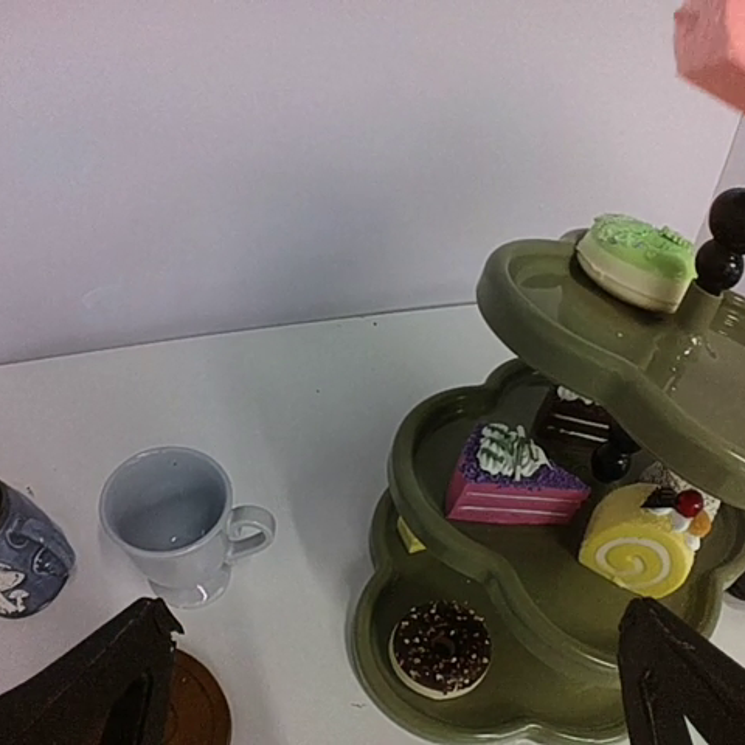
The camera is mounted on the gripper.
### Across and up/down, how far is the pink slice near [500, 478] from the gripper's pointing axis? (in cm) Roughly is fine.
right: 5 centimetres, down: 7 centimetres

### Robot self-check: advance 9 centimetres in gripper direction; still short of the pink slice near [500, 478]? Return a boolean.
true

